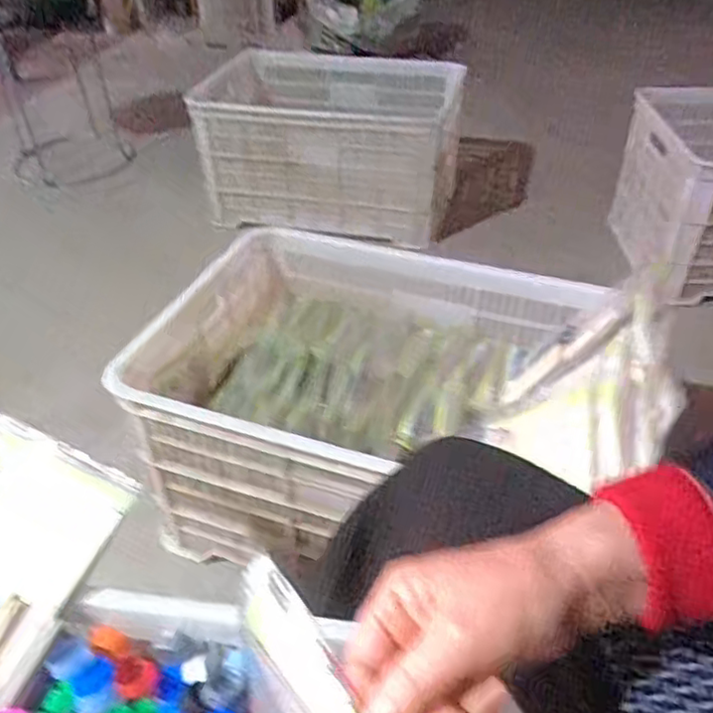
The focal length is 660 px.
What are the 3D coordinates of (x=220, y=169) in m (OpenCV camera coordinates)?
(-0.313, -0.433, 1.534)

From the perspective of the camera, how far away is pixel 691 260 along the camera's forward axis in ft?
4.278

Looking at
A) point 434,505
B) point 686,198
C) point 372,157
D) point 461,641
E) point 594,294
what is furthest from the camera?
point 372,157

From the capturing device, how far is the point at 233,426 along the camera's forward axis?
0.715 meters

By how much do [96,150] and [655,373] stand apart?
1692 mm

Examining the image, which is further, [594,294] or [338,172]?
[338,172]

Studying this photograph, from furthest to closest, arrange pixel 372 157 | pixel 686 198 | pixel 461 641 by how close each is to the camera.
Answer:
pixel 372 157 → pixel 686 198 → pixel 461 641

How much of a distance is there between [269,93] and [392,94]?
357 millimetres

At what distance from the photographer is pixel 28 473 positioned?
0.581 m

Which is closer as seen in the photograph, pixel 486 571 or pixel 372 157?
pixel 486 571

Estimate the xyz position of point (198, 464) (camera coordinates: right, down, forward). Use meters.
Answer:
(-0.191, 0.130, 0.801)

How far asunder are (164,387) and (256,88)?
3.952 ft

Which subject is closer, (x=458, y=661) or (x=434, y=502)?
(x=458, y=661)

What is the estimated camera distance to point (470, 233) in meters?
1.686

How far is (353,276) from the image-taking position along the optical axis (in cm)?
101.8

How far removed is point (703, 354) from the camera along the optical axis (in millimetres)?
1390

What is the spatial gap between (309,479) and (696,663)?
17.00 inches

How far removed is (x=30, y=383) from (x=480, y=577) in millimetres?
1270

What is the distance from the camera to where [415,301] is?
39.72 inches

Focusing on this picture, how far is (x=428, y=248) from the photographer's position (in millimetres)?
1602

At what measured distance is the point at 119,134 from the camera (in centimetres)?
191.4

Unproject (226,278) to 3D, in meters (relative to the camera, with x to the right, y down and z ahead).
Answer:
(-0.207, -0.124, 1.059)

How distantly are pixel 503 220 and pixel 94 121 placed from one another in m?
1.185
